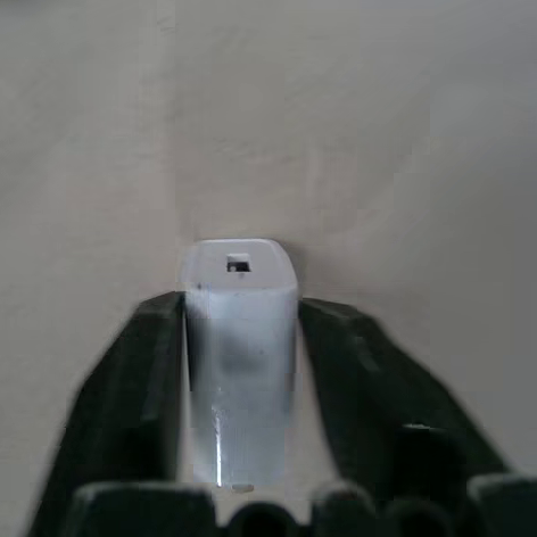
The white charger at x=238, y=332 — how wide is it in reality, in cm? About 2.2 cm.
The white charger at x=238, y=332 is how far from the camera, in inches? About 3.5 in.
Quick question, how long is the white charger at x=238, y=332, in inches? About 2.1 in.
